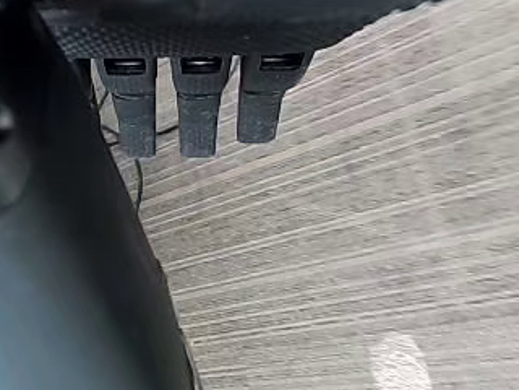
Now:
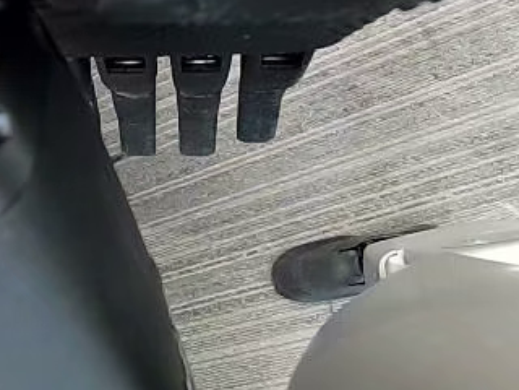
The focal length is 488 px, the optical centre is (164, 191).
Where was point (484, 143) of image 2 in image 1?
[390, 275]
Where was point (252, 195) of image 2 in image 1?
[202, 291]
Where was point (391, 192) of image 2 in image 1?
[309, 307]
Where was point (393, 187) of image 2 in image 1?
[311, 303]
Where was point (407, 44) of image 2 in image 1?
[334, 175]
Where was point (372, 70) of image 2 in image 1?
[303, 195]
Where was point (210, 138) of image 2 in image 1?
on the gripper
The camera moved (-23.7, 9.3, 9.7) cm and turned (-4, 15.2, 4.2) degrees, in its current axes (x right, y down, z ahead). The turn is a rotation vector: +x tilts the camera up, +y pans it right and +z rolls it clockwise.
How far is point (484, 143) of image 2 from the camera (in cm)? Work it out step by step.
In image 1: (390, 275)
Lens distortion: small
Without the rotation = (390, 275) rotated by (4, -15.2, -4.2) degrees = (250, 224)
Parallax in x = 250 − 484 = -234 px
Pixels from centre = 250 − 164 = 86 px
Depth = (focal length × move right − pixels from centre × move ahead) / parallax = (488 × (-23.7) − 86 × 9.7) / (-234) = (-11565.6 − 834.2) / (-234) = -12399.8 / (-234) = 53.0 cm
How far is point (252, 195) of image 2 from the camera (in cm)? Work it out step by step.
In image 1: (202, 291)
Lens distortion: small
Without the rotation = (202, 291) rotated by (4, -15.2, -4.2) degrees = (78, 259)
Parallax in x = 78 − 252 = -174 px
Pixels from centre = 78 − 164 = -86 px
Depth = (focal length × move right − pixels from centre × move ahead) / parallax = (488 × (-23.7) − (-86) × 9.7) / (-174) = (-11565.6 − (-834.2)) / (-174) = -10731.4 / (-174) = 61.7 cm
